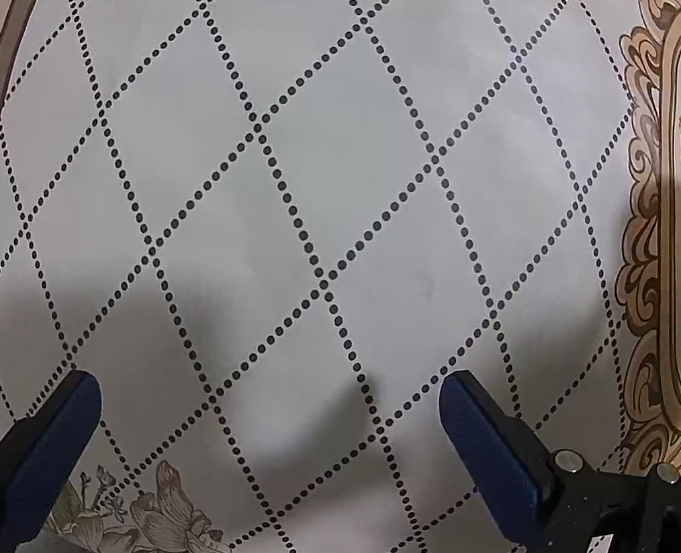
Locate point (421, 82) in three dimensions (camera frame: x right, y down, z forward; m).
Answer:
(0.034, -0.074, 0.146)

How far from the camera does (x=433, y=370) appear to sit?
0.512ft

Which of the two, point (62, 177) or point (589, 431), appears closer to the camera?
point (62, 177)

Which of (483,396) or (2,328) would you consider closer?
(483,396)

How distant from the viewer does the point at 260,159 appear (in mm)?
146

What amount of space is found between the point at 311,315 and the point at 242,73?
9.7 centimetres

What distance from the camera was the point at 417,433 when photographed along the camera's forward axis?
15.8 centimetres

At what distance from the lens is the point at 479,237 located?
0.152m

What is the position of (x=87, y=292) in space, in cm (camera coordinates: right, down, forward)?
(-10.3, 0.8, 14.7)

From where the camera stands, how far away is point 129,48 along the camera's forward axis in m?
0.138

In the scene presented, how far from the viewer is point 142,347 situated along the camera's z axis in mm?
150

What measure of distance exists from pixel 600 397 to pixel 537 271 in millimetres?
74

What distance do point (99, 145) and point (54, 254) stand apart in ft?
0.168

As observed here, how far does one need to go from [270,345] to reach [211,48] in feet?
0.394

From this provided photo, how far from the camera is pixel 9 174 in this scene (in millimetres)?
140

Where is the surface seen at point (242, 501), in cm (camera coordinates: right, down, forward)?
(-3.9, 10.0, 15.8)

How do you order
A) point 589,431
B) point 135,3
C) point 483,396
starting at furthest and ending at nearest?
point 589,431 → point 135,3 → point 483,396

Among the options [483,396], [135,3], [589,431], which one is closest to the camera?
[483,396]

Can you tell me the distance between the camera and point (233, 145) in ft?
0.475

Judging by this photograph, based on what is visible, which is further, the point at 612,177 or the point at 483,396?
the point at 612,177

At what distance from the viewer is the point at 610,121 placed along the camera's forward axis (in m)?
0.151

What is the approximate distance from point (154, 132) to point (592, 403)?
0.743 ft

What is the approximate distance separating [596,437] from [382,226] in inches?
5.94
